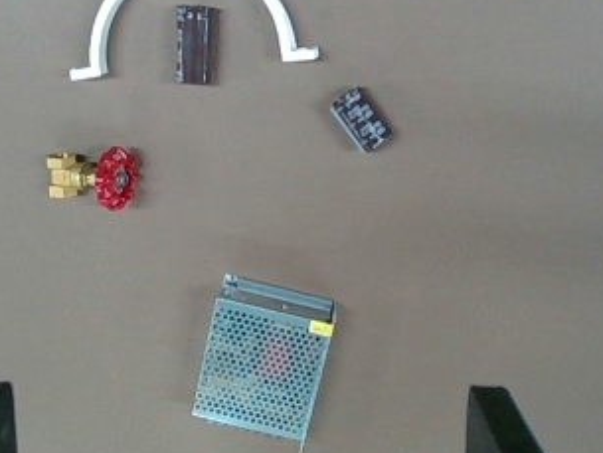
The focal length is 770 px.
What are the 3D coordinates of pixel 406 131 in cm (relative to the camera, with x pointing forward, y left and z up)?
(62.6, -8.6, 7.8)

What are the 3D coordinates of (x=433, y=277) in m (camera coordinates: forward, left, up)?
(0.660, -0.112, -0.042)

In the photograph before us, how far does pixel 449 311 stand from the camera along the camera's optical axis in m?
0.668

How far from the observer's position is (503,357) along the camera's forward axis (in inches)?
26.65

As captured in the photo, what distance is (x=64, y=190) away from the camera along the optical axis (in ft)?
2.082

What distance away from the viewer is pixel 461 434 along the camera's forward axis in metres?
0.699

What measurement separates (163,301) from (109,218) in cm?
8.7

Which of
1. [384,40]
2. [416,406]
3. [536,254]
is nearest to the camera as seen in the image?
[384,40]

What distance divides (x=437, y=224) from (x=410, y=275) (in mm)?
50

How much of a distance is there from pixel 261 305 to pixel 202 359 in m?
0.086

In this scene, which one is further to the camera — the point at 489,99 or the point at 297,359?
the point at 297,359

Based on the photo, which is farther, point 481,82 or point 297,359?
point 297,359

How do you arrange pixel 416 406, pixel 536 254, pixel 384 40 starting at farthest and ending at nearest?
pixel 416 406 → pixel 536 254 → pixel 384 40

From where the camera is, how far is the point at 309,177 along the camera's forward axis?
2.105 ft

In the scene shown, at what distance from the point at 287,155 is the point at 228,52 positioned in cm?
9.8

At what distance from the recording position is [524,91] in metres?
0.611

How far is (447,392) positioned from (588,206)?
7.90 inches

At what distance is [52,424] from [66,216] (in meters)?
0.199

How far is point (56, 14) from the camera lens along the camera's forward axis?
0.614 meters

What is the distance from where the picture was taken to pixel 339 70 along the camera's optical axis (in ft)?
2.017

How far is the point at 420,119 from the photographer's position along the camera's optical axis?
622 millimetres

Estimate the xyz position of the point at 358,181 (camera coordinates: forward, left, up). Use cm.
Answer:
(64.0, -4.7, 3.9)
